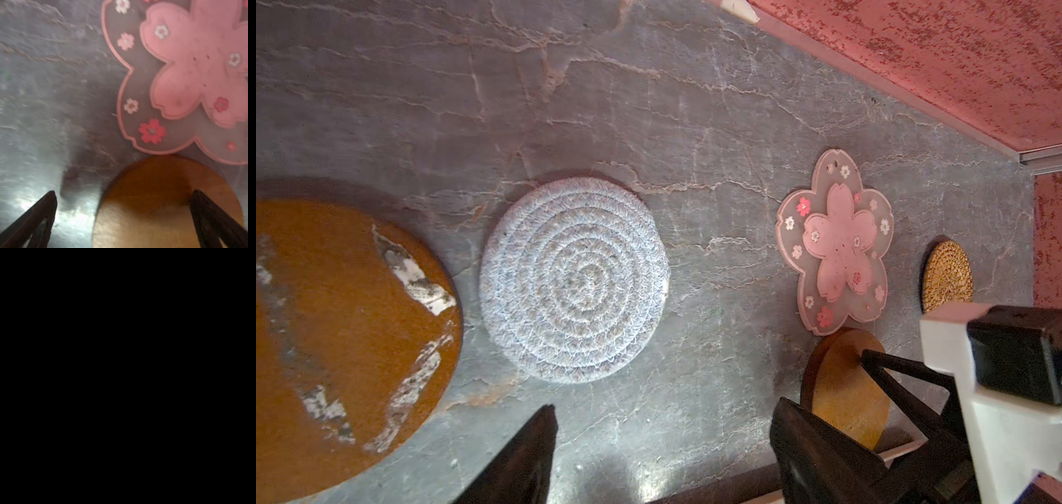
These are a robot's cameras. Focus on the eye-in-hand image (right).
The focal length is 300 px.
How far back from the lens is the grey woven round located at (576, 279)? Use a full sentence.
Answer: Looking through the camera, the grey woven round located at (576, 279) is about 0.172 m away.
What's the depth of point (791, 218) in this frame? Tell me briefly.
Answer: The camera depth at point (791, 218) is 0.246 m.
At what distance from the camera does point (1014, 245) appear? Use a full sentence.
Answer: The distance from the camera to point (1014, 245) comes out to 0.440 m.
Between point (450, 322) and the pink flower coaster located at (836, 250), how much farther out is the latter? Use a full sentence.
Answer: The difference in camera distance, the pink flower coaster located at (836, 250) minus point (450, 322), is 0.128 m.
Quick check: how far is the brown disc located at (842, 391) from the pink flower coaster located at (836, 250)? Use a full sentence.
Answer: The distance from the brown disc located at (842, 391) to the pink flower coaster located at (836, 250) is 0.113 m.
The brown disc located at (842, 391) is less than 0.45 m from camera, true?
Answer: Yes
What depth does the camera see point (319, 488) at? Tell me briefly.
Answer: The camera depth at point (319, 488) is 0.124 m.
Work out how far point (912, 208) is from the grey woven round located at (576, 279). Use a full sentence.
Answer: The actual distance between point (912, 208) and the grey woven round located at (576, 279) is close to 0.366 m.
